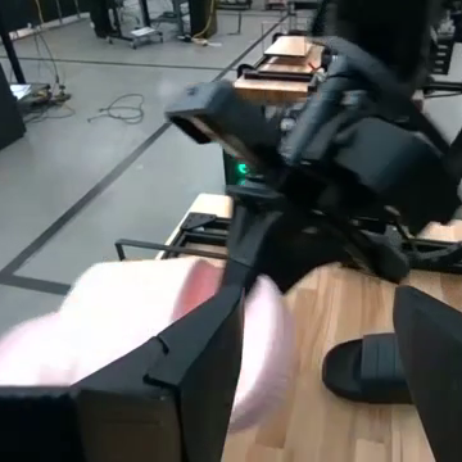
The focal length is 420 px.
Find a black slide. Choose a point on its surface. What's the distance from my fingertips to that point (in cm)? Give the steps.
Where the fingertips would meet: pixel (327, 307), depth ≈ 11.0 cm
Black slide: pixel (365, 377), depth ≈ 56.2 cm
Ahead = object depth - fingertip depth = 56.2 - 11.0 = 45.2 cm
Right of the fingertips ≈ 9.3 cm
Down from the fingertips ≈ 17.5 cm
Straight-line distance = √(ahead² + right² + down²) = √(45.2² + 9.3² + 17.5²) = 49.4 cm
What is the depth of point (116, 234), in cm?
234.8
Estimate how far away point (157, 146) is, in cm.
326.9
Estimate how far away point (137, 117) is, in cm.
376.1
